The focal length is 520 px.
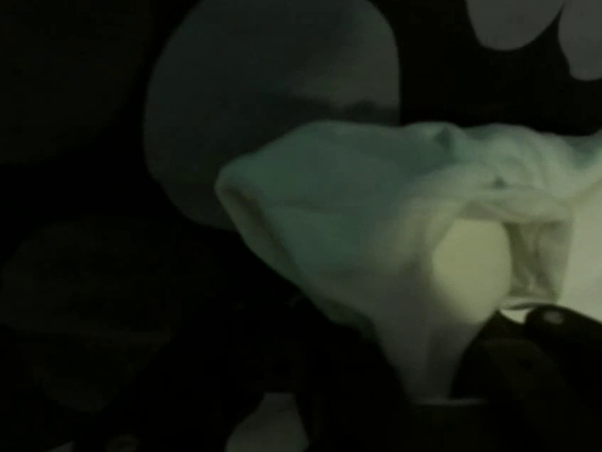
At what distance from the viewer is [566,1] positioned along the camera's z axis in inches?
7.14

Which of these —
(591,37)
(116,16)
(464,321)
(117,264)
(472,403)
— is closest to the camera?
(472,403)

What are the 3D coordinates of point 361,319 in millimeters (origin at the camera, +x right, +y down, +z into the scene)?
(14, 22, 121)

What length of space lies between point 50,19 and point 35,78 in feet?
0.056

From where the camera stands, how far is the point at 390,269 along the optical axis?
13.5cm

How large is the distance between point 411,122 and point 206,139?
0.070 meters

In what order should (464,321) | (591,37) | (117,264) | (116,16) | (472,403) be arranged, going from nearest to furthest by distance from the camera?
(472,403) → (464,321) → (116,16) → (117,264) → (591,37)

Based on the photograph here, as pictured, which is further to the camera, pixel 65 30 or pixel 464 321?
pixel 65 30

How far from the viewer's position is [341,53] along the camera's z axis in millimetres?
161

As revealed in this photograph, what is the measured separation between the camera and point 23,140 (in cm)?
15.7

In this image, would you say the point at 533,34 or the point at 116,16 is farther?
the point at 533,34

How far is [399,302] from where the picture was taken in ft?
0.426

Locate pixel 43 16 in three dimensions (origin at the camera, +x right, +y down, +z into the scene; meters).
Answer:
(-0.073, -0.060, 0.146)

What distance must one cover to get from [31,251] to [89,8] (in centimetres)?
7.9

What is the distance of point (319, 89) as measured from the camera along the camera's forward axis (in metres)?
0.163

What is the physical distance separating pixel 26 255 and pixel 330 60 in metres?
0.117

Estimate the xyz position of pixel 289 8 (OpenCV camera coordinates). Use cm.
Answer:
(-0.3, -6.3, 15.1)

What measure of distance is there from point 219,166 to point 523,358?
0.102 m

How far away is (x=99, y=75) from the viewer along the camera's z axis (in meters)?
0.149

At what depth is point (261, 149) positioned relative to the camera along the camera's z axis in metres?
0.158

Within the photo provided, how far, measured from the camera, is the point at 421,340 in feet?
0.369

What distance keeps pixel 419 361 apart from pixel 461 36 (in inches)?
4.55
